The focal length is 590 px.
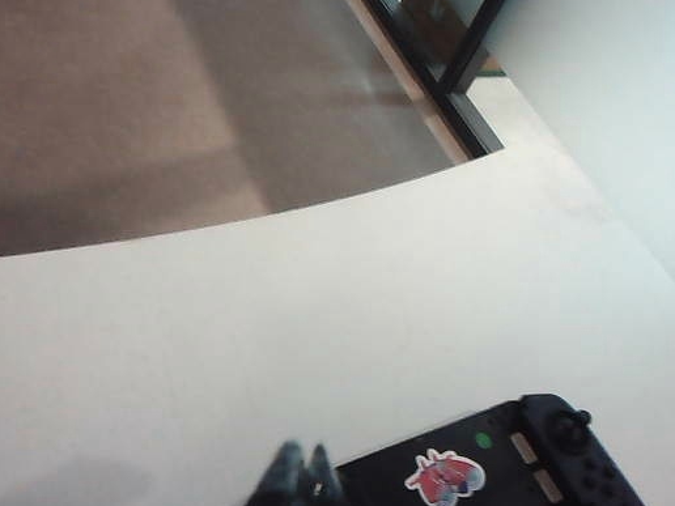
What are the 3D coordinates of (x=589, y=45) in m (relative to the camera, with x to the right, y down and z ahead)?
(0.570, -0.471, 1.314)

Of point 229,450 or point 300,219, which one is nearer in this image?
point 229,450

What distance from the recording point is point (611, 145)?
130.5 cm

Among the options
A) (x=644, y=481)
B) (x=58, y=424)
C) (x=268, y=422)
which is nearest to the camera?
(x=58, y=424)

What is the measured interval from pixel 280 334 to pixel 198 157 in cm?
109.3

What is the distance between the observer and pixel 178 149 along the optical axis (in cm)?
141.5

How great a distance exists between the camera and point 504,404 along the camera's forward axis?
1.296 feet

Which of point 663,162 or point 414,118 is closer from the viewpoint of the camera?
point 663,162

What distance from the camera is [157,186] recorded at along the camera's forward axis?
4.382 feet

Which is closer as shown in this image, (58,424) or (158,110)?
(58,424)

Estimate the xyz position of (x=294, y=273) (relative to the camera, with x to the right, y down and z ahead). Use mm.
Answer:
(-31, 15, 442)

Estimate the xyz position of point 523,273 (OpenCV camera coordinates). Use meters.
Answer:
(0.164, 0.018, 0.517)

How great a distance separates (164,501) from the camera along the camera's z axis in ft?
1.083

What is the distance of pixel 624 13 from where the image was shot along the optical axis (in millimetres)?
1217

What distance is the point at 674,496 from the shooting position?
43.0cm

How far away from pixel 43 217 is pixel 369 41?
1187 millimetres

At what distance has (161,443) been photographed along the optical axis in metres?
0.346

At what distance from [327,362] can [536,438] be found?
0.470 feet

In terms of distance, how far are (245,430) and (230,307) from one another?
8.4 centimetres

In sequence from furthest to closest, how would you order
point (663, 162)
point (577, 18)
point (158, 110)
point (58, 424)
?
point (158, 110) > point (577, 18) > point (663, 162) > point (58, 424)

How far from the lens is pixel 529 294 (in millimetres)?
504

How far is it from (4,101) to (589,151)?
4.338 feet

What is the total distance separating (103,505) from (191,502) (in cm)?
4.4
